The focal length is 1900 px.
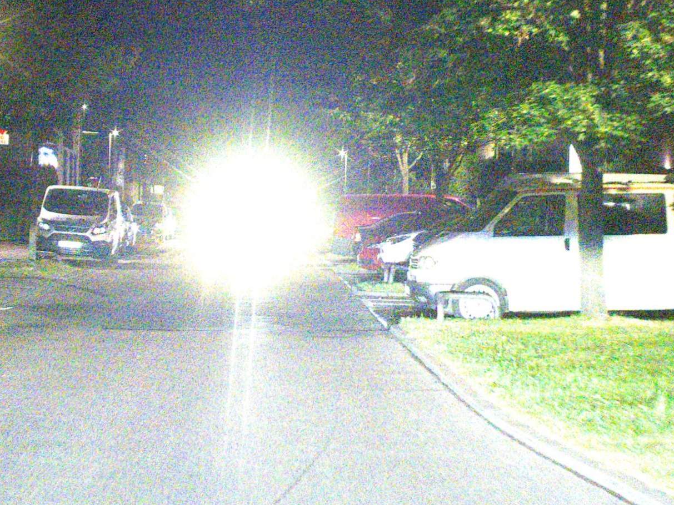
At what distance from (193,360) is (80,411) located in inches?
190

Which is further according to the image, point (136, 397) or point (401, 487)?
point (136, 397)

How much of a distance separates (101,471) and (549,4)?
1145 cm

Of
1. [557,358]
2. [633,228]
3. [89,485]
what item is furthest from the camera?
[633,228]

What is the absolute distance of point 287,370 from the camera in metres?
17.8

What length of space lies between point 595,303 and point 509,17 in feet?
14.5

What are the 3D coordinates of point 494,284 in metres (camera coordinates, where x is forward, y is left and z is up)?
(24.15, -1.99, -0.41)

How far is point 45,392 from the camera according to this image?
15304 mm

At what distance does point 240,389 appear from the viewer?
51.7 ft

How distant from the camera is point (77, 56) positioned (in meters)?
41.3

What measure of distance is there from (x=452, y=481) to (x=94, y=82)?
31.8 metres

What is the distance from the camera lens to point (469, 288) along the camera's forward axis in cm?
2431

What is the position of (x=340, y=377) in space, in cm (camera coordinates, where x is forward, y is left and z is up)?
(1720, -3, -112)

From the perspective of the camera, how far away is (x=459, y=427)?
1330 cm

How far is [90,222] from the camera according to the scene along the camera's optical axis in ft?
153

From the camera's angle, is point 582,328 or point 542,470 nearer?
point 542,470

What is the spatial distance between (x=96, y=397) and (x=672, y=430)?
4.88 m

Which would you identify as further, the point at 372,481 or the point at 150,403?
the point at 150,403

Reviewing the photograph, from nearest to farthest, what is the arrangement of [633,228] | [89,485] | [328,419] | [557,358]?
[89,485]
[328,419]
[557,358]
[633,228]

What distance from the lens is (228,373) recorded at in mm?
17453

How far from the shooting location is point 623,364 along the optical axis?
57.1 ft

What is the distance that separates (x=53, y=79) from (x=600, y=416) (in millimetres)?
28540

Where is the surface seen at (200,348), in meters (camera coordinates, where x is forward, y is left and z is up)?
(20.60, 1.48, -1.03)
